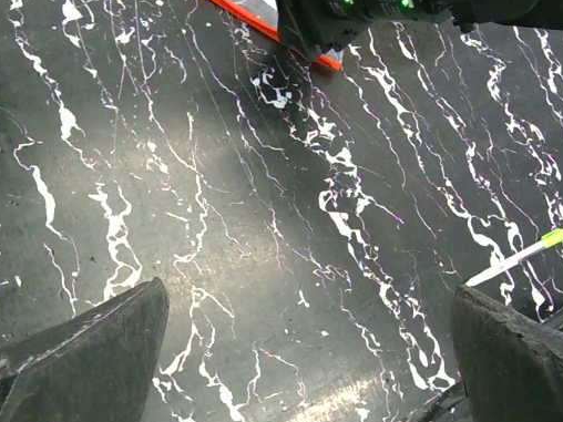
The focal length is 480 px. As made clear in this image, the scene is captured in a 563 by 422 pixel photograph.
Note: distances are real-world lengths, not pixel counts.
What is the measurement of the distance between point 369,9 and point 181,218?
220 mm

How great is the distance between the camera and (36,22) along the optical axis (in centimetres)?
42.7

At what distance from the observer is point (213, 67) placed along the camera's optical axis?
1.528 ft

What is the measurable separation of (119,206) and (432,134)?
0.33 m

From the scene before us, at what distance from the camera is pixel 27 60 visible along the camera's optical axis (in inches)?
16.25

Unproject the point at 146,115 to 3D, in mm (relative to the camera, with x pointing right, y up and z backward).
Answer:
(-116, 83, -428)

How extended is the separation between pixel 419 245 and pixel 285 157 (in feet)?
0.52

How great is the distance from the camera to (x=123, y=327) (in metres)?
0.12

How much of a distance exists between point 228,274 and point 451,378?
0.23 meters

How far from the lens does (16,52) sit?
0.41 meters

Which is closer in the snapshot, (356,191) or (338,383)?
(338,383)

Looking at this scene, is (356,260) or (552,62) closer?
(356,260)

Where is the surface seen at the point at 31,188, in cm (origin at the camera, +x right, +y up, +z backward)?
(-19.1, 1.7, -37.9)

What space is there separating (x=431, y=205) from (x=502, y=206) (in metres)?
0.10

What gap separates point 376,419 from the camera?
15.62 inches

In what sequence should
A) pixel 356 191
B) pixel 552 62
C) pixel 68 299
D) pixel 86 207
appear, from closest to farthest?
pixel 68 299 → pixel 86 207 → pixel 356 191 → pixel 552 62

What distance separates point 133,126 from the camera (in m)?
0.42

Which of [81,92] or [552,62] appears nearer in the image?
[81,92]

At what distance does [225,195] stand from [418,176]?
207mm

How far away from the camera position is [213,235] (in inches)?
16.13

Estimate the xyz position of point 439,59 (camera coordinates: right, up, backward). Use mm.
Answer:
(189, 181, -567)

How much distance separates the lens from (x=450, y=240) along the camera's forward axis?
483mm

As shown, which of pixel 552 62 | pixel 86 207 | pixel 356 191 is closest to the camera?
pixel 86 207
